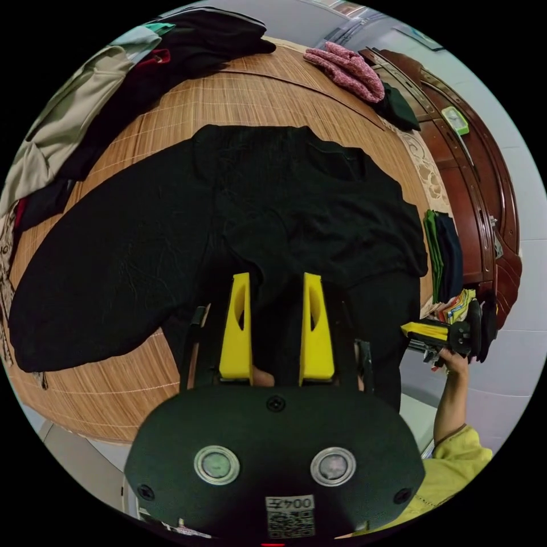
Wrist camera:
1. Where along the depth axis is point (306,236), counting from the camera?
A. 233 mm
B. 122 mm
A
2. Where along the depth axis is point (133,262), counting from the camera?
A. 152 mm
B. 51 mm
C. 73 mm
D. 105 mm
A
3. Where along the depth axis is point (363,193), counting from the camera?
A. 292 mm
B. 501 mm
A
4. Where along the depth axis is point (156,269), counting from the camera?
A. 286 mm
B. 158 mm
B
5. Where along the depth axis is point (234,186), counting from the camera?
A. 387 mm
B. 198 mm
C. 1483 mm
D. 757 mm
B
